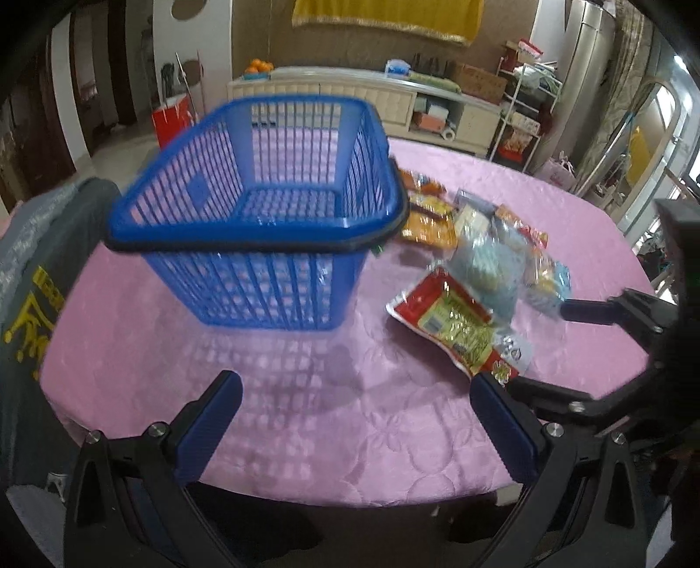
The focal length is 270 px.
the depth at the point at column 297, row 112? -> around 26.4 cm
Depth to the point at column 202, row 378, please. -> around 18.9 cm
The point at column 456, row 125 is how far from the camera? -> around 138.1 cm
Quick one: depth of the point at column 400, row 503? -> around 14.4 cm
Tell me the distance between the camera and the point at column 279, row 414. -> around 18.4 cm
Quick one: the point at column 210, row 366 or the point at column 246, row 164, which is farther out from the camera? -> the point at column 246, row 164
